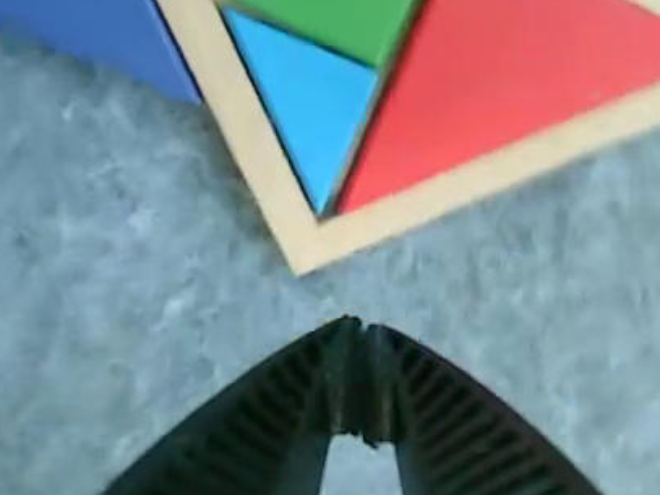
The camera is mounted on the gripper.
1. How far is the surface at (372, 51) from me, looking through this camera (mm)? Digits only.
152
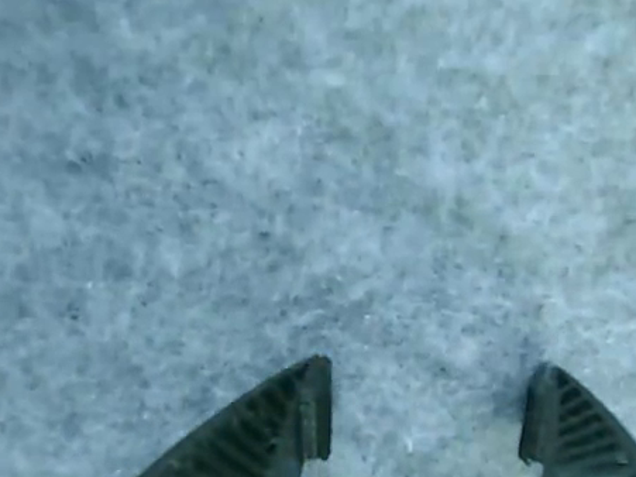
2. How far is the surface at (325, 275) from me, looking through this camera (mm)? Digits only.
117
